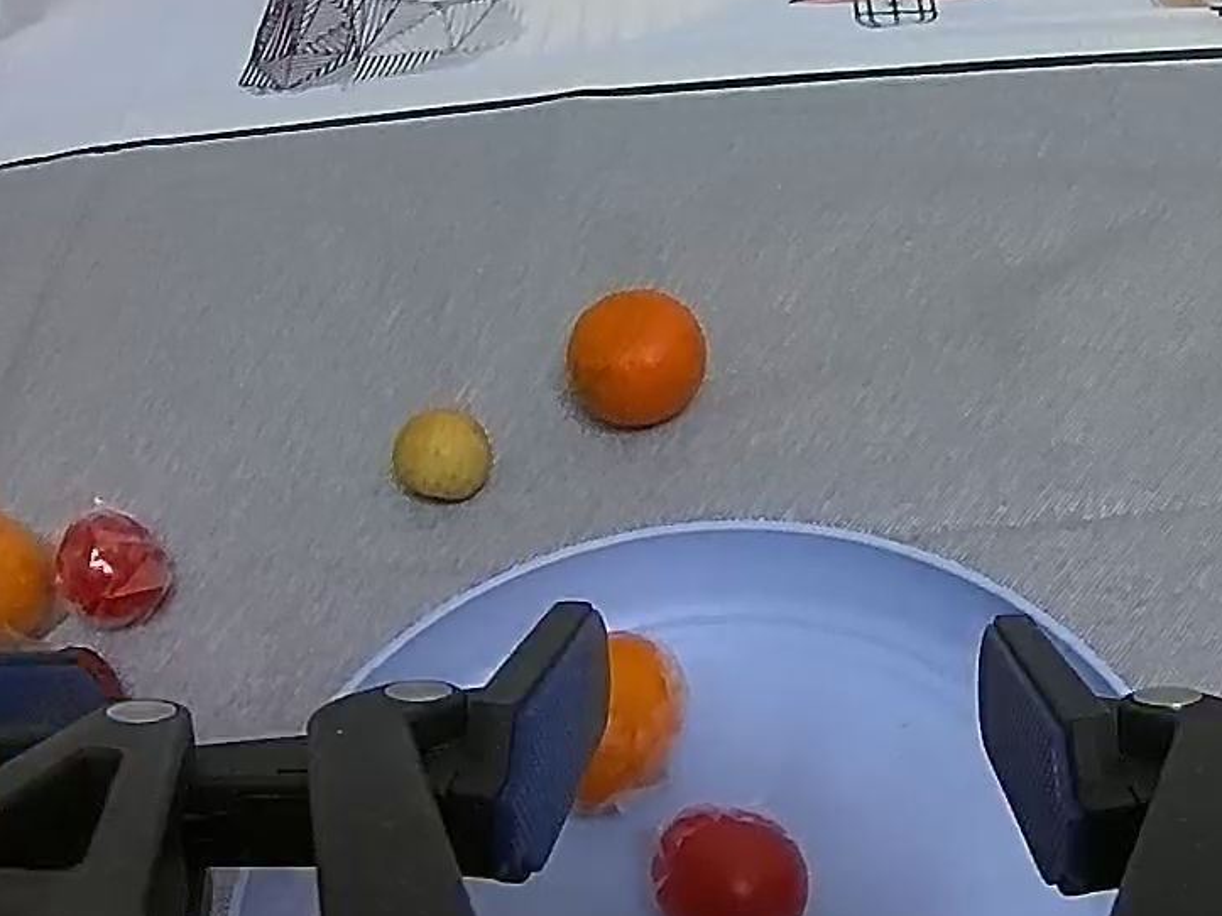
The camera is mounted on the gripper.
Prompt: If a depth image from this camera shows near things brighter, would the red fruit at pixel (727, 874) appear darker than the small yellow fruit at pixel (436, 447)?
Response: no

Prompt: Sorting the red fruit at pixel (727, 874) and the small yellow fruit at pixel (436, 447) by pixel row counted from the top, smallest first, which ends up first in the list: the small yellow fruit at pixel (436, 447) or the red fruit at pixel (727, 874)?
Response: the small yellow fruit

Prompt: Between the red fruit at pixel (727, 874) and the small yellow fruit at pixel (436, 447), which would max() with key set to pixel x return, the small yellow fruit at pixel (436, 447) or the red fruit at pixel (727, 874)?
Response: the red fruit

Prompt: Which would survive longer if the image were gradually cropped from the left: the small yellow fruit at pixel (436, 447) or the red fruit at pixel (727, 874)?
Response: the red fruit

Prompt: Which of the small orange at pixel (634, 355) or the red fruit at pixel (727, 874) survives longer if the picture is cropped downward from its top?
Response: the red fruit

